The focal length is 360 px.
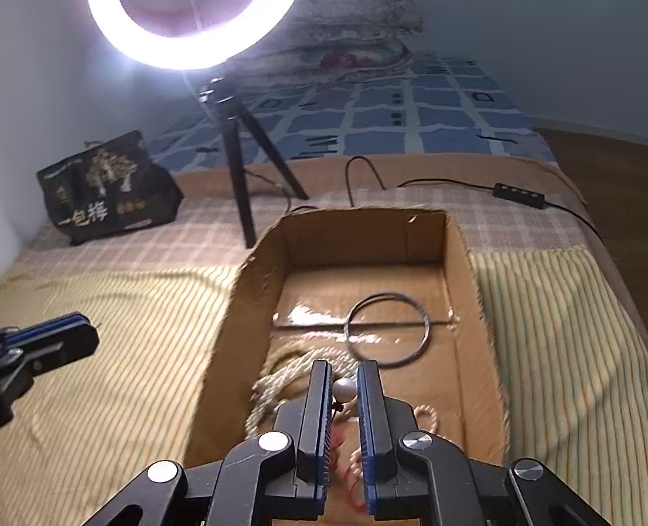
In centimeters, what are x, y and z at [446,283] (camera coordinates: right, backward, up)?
(11.0, -31.2, -1.8)

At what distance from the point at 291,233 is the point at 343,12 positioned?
0.856 metres

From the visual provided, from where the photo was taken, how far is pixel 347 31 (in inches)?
35.63

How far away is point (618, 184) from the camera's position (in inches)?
38.84

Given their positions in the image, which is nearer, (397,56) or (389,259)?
(389,259)

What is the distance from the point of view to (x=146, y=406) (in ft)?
0.884

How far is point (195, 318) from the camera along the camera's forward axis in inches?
13.46

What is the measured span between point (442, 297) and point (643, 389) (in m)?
0.202

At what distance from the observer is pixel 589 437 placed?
18.4 cm

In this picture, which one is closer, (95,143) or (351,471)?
(351,471)

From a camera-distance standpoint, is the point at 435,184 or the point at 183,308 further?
the point at 435,184

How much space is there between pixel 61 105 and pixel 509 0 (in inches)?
62.79

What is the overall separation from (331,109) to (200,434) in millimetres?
804

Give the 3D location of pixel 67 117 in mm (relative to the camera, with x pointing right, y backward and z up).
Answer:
(-604, -637, 345)

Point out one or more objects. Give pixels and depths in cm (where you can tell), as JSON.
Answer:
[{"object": "white pearl earring", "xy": [343, 389]}, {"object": "box", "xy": [249, 311], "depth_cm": 28.4}, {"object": "rope coil", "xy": [281, 381]}, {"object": "hoop", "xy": [389, 325]}]

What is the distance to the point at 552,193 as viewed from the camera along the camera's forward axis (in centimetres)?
41.7

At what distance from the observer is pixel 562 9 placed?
98.6cm

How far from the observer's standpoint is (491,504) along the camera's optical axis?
0.194 ft
